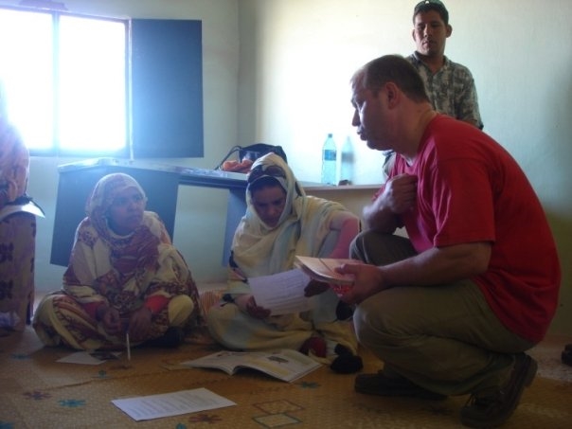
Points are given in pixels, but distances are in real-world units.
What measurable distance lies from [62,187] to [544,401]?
286 centimetres

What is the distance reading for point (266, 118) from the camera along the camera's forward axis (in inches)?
195

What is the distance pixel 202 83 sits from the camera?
5.04 metres

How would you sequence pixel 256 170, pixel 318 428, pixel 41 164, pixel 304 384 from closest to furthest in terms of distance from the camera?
pixel 318 428 → pixel 304 384 → pixel 256 170 → pixel 41 164

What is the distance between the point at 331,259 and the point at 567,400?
0.80 meters

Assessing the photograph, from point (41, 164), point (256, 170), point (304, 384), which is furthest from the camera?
point (41, 164)

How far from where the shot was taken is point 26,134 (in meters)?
4.47

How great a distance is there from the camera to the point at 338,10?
13.8 feet

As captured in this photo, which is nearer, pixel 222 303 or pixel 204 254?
pixel 222 303

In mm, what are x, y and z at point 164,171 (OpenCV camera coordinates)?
(-641, -224, 3541)

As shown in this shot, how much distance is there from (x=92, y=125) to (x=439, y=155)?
361cm

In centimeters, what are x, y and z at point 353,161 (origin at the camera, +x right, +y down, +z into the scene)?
(41, -32, 405)

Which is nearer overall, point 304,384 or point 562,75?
point 304,384

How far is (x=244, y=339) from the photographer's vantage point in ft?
8.21

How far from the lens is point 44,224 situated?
445 cm

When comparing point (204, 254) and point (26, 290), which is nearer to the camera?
point (26, 290)

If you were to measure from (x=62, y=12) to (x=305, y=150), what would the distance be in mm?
1856

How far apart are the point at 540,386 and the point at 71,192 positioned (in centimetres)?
270

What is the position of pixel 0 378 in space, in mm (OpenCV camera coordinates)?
(-905, 520, 2133)

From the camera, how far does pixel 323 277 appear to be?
165 centimetres

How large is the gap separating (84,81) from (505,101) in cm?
288

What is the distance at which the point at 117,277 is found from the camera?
2.69 meters

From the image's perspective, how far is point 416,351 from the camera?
165cm
